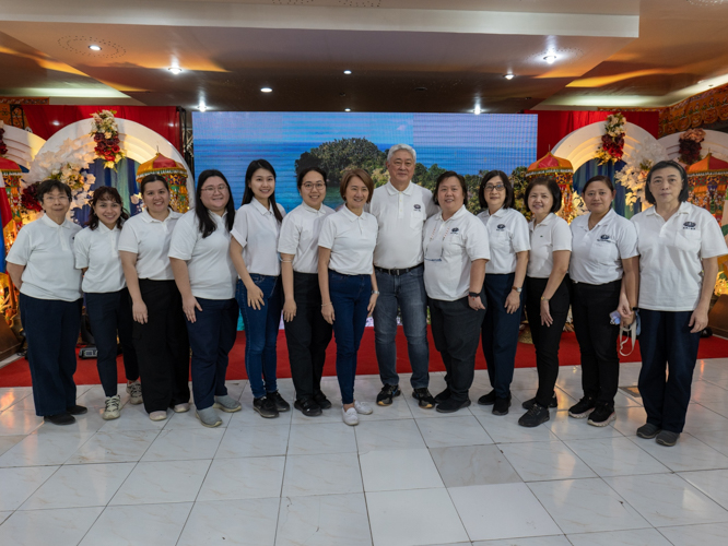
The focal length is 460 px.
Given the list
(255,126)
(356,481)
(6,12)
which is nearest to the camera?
(356,481)

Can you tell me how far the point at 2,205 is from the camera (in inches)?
199

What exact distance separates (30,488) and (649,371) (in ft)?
11.2

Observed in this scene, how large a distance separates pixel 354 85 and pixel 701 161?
430cm

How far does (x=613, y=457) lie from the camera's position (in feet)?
8.25

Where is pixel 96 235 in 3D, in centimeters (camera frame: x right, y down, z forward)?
(-174, -25, 299)

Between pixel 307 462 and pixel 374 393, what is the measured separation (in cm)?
109

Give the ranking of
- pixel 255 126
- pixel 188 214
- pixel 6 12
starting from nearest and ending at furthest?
1. pixel 188 214
2. pixel 6 12
3. pixel 255 126

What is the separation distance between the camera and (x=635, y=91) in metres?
6.57

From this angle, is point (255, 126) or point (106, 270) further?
point (255, 126)

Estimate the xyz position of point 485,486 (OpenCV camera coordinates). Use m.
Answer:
(0.60, 1.05, 2.25)

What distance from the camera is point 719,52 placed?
16.5ft

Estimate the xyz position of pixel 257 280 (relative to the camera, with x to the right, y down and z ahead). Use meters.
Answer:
(-0.67, 0.04, 2.88)

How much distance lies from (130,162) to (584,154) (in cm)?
549

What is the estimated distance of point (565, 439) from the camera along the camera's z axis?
2717 millimetres

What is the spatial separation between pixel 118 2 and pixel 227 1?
0.89 metres

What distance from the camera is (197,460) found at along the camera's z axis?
2520mm

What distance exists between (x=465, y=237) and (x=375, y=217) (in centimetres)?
59

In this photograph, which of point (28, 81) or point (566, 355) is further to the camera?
point (28, 81)

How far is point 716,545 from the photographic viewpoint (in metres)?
1.82

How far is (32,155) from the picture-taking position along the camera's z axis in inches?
204

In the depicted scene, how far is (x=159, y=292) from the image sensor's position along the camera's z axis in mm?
2926

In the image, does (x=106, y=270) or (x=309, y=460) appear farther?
(x=106, y=270)
